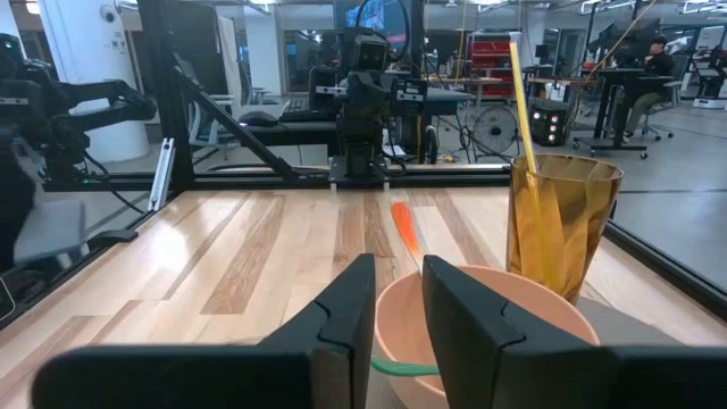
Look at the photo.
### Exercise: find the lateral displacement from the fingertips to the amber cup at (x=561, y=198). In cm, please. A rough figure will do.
right: 15 cm

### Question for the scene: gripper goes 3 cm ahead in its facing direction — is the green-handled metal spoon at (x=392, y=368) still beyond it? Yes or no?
yes

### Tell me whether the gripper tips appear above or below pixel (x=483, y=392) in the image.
above

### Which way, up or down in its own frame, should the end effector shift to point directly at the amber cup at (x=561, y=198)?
down

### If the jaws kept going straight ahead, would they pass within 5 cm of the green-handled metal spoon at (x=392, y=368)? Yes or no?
no

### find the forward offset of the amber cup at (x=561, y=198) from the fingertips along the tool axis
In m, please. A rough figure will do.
0.18 m

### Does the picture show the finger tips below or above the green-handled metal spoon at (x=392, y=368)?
above

